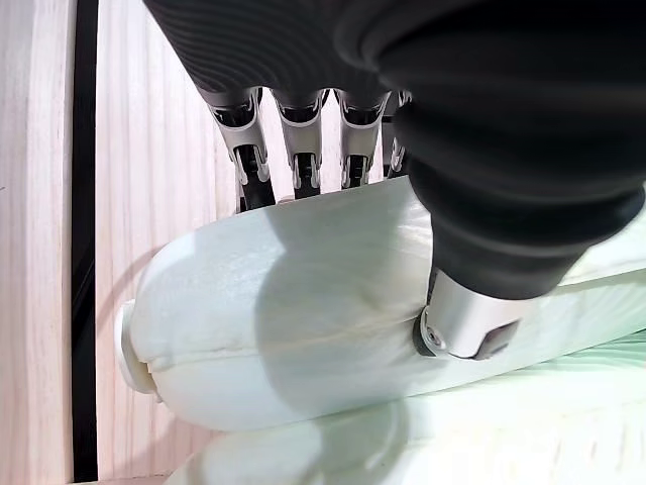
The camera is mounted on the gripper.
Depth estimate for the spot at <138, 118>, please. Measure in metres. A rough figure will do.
It's roughly 0.17 m from the lens.
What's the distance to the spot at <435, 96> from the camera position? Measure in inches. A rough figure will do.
The camera is 2 in from the spot at <435, 96>.
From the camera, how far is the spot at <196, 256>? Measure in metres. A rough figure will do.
Its depth is about 0.11 m.
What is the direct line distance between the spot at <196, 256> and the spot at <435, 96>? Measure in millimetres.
I'd say 92 mm.
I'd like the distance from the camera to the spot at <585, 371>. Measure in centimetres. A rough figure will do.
Close to 12 cm.
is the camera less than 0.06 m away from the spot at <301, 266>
Nope.
